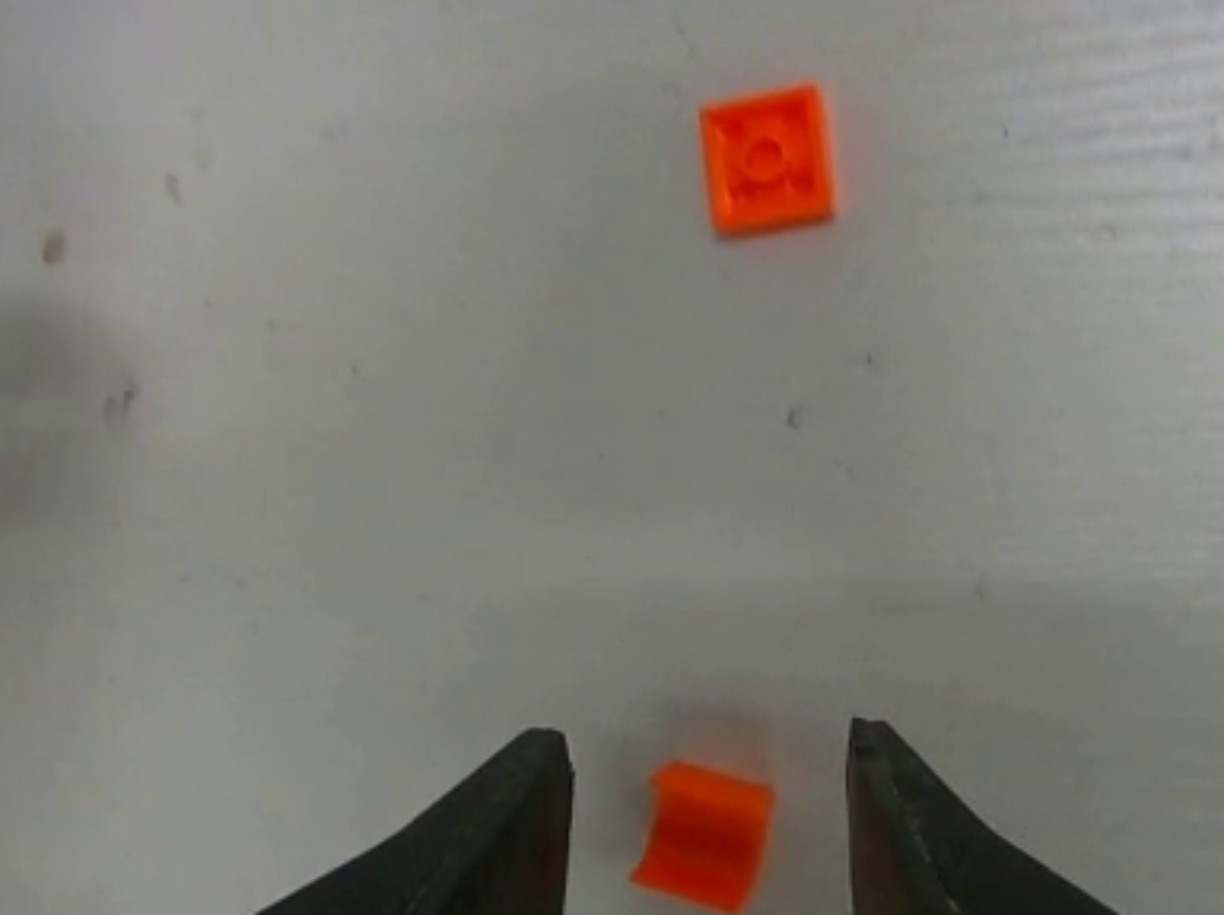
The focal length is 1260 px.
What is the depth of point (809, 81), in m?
0.16
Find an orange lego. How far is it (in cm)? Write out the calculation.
Location: (713, 821)
Edge pixels: (685, 896), (721, 775)
Size in the image = sqrt((721 - 685)^2 + (896 - 775)^2) = 126 px
Physical size: about 1.7 cm
Distance = focal length * physical size / size in the image = 1260 * 1.7 / 126 = 17.0 cm
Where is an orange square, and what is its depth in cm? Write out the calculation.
Location: (767, 166)
Edge pixels: (757, 97), (779, 228)
Size in the image = sqrt((779 - 757)^2 + (228 - 97)^2) = 133 px
Physical size: about 1.7 cm
Distance = focal length * physical size / size in the image = 1260 * 1.7 / 133 = 16.1 cm
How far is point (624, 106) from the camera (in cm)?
16.9
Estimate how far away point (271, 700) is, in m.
0.20
